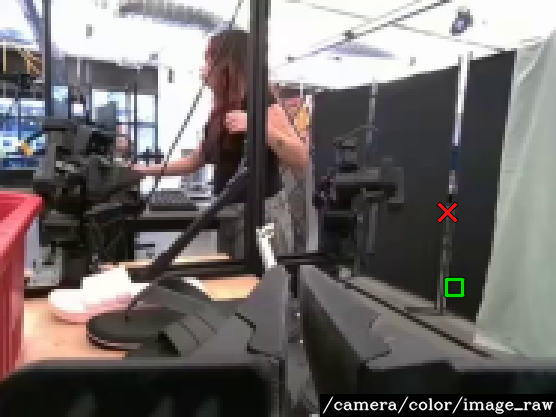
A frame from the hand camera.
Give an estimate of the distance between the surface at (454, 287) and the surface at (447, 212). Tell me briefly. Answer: Around 0.58 m, point to point.
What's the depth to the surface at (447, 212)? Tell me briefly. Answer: Roughly 2.86 m.
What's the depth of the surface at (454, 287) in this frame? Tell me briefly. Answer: Its depth is about 2.90 m.
